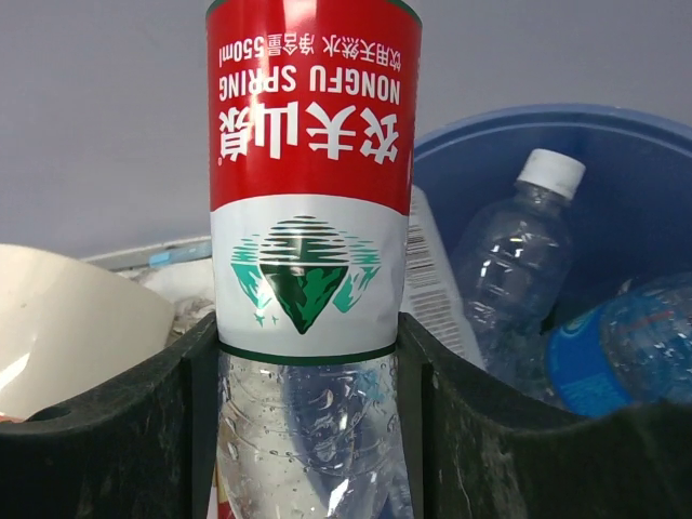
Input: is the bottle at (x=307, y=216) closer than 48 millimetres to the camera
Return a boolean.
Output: False
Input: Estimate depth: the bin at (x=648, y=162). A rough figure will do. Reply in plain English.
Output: I'd estimate 240 millimetres.
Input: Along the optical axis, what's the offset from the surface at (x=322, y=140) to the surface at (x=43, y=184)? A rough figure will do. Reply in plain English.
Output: By about 487 millimetres.
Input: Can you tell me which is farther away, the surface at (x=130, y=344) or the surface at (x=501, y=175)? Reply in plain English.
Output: I think the surface at (x=130, y=344).
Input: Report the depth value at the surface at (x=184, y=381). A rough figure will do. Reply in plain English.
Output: 97 millimetres from the camera.
